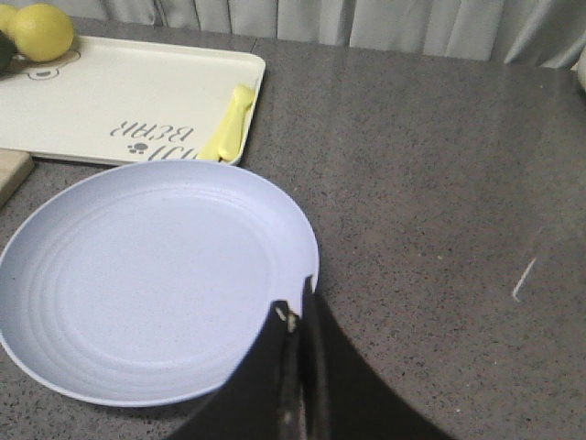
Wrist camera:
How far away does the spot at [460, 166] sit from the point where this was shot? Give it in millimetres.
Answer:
~487 millimetres
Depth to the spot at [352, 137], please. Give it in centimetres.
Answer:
~51.6 centimetres
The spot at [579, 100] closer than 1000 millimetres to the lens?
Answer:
Yes
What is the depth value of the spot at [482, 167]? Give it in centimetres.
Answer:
~48.8 centimetres
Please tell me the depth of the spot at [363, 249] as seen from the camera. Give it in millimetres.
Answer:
~389 millimetres
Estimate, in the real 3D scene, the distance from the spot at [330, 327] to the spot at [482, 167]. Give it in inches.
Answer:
~17.5 inches
